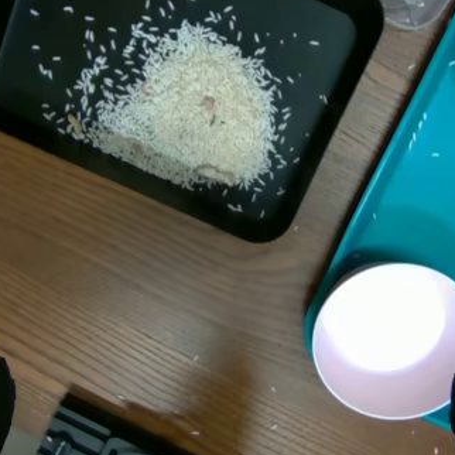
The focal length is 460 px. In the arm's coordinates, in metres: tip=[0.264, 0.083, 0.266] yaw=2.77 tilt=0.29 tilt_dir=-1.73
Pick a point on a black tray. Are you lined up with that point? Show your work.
Black tray: pixel (322, 6)
Going straight down, the gripper lands at: (254, 205)
Gap right in the picture ≈ 0.046 m
Gap up in the picture ≈ 0.146 m
Picture right, in the arm's axes = (cos(yaw), sin(yaw)) = (cos(2.77), sin(2.77)) = (-0.932, 0.363)
Picture up, in the arm's axes = (-sin(yaw), cos(yaw)) = (-0.363, -0.932)
Move = gap right × picture right + gap up × picture up = 0.046 × (-0.932, 0.363) + 0.146 × (-0.363, -0.932) = (-0.096, -0.119) m
Target = tip + move = (0.264, 0.083) + (-0.096, -0.119) = (0.168, -0.036) m
Distance to move = √((-0.096)² + (-0.119)²) = 0.153 m
Lined up (within 0.02 m)? 0.153 ≥ 0.02, so no
